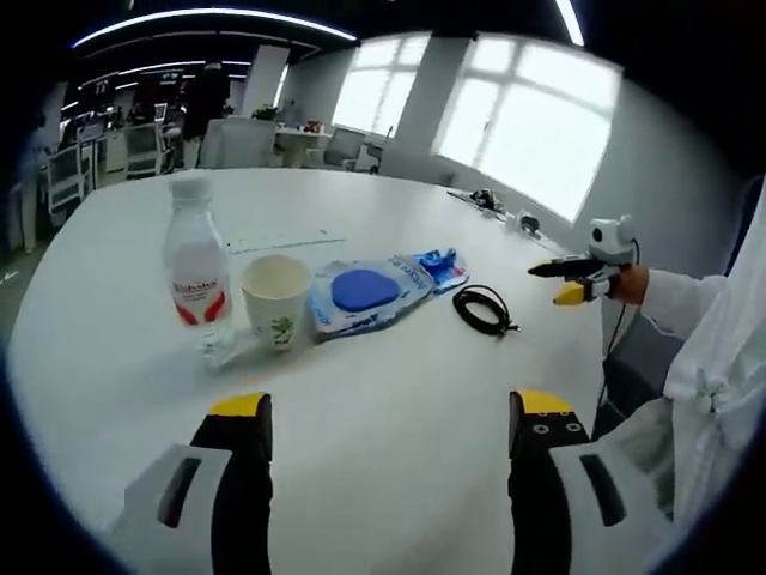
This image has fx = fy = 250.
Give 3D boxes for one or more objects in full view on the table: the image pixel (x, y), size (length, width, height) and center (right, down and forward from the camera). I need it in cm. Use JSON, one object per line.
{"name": "white paper cup", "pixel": [274, 288], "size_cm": [6.4, 6.3, 7.9], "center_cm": [-10.9, 2.2, 23.9]}

